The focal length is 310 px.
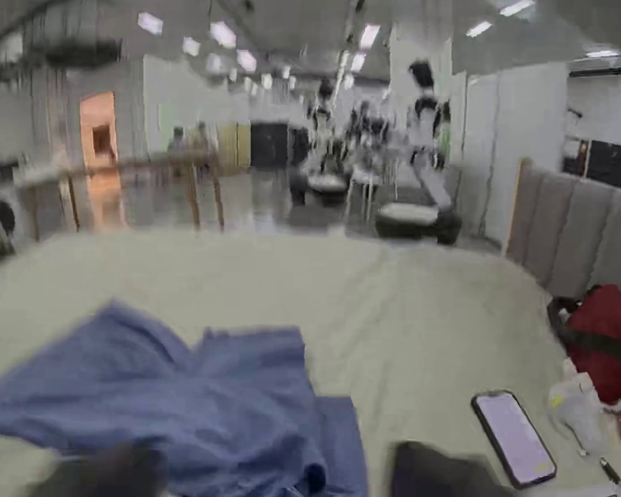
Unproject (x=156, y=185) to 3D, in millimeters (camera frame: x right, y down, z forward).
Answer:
(-3399, -1530, 6465)

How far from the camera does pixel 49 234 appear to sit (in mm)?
2266

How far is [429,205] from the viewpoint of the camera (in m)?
2.566

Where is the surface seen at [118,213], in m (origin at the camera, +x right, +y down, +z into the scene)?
(-2.817, -0.623, 4.093)

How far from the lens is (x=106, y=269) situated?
0.805 metres

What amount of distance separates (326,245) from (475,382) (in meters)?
0.697

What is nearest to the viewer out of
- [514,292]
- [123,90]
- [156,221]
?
[514,292]

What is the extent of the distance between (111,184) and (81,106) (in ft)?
7.782

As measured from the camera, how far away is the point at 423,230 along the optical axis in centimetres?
242.5

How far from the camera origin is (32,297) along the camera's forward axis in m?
0.620

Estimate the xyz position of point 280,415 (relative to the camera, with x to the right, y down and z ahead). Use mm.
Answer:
(-31, 186, 314)

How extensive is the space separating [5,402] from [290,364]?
17.95 inches

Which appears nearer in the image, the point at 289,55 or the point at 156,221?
the point at 156,221

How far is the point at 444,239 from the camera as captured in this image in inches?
95.70

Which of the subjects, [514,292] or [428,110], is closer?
[514,292]

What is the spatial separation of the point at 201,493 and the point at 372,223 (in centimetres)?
323.3

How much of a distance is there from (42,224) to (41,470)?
2.892 m

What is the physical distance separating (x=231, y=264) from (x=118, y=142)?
745.4cm

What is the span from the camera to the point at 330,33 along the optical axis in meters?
7.173

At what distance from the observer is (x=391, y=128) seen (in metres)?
2.247

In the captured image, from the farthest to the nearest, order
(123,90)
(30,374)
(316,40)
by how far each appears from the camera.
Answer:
(316,40) → (123,90) → (30,374)

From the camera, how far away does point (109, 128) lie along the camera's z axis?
6270mm

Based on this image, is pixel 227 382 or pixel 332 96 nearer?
pixel 227 382
